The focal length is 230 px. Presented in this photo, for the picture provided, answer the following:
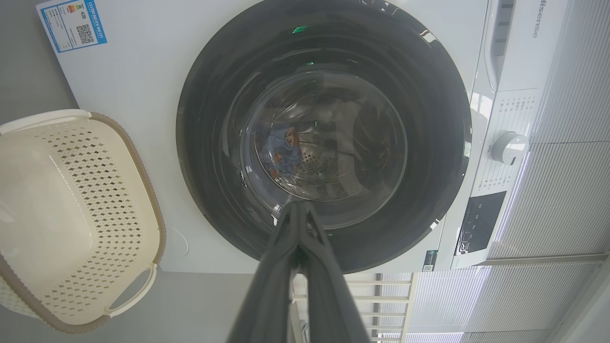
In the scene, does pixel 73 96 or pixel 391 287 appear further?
pixel 391 287

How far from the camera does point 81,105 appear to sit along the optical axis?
1.329 feet

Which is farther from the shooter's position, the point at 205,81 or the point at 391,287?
the point at 391,287

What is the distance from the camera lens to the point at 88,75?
38.0 centimetres

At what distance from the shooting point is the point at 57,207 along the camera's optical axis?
37.4 centimetres

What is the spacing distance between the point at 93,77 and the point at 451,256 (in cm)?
75.8

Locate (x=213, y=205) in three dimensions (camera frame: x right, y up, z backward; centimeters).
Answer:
(-15.9, -6.8, -40.1)

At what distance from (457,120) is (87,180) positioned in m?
0.624

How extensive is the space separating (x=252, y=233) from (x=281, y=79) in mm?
277

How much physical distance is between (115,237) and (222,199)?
235 millimetres

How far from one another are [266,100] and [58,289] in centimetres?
44.0

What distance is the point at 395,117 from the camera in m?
0.370

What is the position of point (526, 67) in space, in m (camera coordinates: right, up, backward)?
(0.322, 0.143, -0.321)

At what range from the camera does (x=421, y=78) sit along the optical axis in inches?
12.32

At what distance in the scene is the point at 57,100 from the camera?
385 mm

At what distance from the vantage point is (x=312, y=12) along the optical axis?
0.946 ft

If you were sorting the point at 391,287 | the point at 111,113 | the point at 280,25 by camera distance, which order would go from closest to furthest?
the point at 280,25, the point at 111,113, the point at 391,287

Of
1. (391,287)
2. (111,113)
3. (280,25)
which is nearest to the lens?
(280,25)

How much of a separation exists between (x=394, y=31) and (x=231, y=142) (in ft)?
0.946

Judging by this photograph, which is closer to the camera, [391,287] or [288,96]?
[288,96]

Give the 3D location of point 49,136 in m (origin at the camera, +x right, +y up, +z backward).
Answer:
(-0.398, 0.045, -0.339)

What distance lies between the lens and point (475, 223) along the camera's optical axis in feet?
1.439

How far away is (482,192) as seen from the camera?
40.8 centimetres
